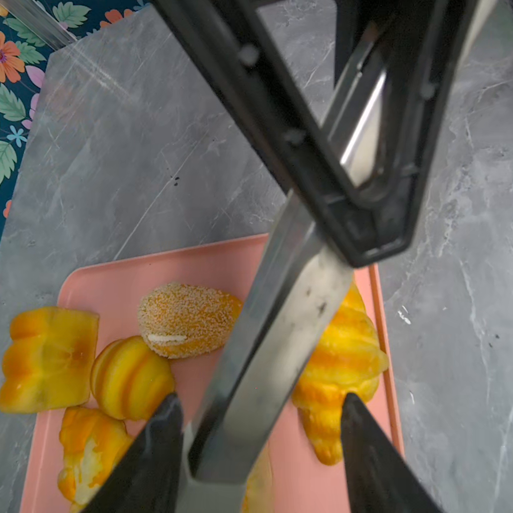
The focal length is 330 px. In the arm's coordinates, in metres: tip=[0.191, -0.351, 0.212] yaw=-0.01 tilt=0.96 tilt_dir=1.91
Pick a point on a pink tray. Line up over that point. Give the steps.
Pink tray: at (104, 289)
Spot straight below the gripper: (260, 415)
Offset right in the image ≈ -0.294 m
Offset up in the image ≈ 0.103 m
Image right, in the arm's axes = (cos(yaw), sin(yaw)) = (cos(-0.01), sin(-0.01)) = (1.000, -0.010)
Image up, in the arm's axes = (-sin(yaw), cos(yaw)) = (0.010, 1.000)
Move = offset right × image right + offset up × image up = -0.294 × (1.000, -0.010) + 0.103 × (0.010, 1.000) = (-0.293, 0.106) m
New position = tip + move = (0.191, -0.351) + (-0.293, 0.106) = (-0.102, -0.245) m
Distance to move = √((-0.293)² + 0.106²) = 0.312 m
Lined up before moving (within 0.02 m)? 0.312 ≥ 0.02, so no
